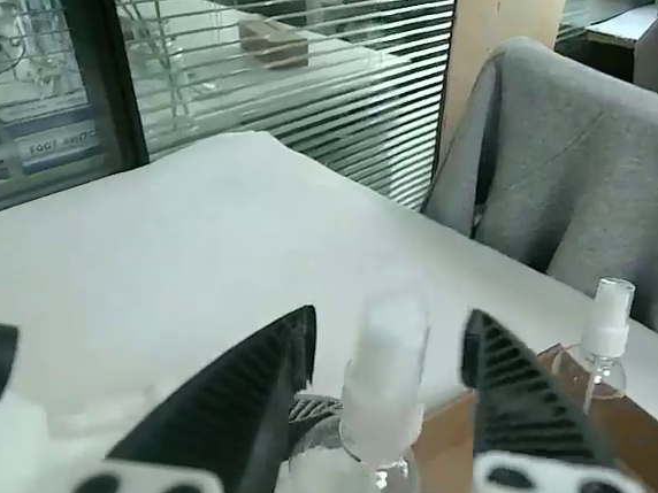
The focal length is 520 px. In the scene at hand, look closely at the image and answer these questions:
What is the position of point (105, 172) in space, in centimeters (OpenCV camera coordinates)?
(-30.0, -9.9, 71.5)

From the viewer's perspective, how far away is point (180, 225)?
0.58 metres

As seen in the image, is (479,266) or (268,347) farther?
(479,266)

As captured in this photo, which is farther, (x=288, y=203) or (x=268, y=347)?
(x=288, y=203)

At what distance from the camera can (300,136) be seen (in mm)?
932

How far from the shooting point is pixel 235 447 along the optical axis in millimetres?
85

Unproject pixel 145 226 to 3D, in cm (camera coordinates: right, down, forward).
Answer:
(-19.8, -2.1, 57.3)

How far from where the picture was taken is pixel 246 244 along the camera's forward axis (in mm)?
550

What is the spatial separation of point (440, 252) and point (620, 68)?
99.2 centimetres

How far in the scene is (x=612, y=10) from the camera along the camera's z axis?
127.2 centimetres

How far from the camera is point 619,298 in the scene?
0.28m

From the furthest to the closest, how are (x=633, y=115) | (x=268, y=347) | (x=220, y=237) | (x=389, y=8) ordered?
(x=389, y=8), (x=220, y=237), (x=633, y=115), (x=268, y=347)

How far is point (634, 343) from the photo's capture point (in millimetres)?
432

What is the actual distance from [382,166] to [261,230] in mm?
586

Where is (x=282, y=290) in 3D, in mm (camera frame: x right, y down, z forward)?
(-44, 41, 492)

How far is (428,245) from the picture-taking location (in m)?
0.55

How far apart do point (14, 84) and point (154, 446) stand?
656 mm

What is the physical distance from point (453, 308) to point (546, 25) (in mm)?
837

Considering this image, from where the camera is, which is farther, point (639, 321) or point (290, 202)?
point (290, 202)

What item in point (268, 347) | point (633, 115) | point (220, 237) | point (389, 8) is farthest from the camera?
point (389, 8)

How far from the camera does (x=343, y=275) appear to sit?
20.07 inches

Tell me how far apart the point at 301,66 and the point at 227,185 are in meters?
0.33

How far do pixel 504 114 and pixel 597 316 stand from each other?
291mm
